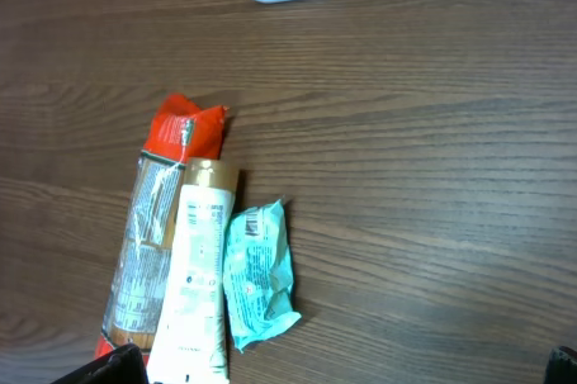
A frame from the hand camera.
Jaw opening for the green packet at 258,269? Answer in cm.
roughly 5.9 cm
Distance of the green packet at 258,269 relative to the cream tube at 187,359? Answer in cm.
roughly 11.2 cm
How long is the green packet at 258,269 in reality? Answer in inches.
roughly 4.4 in
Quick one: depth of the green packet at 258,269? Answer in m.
roughly 0.355 m
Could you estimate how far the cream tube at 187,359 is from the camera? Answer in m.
roughly 0.376 m
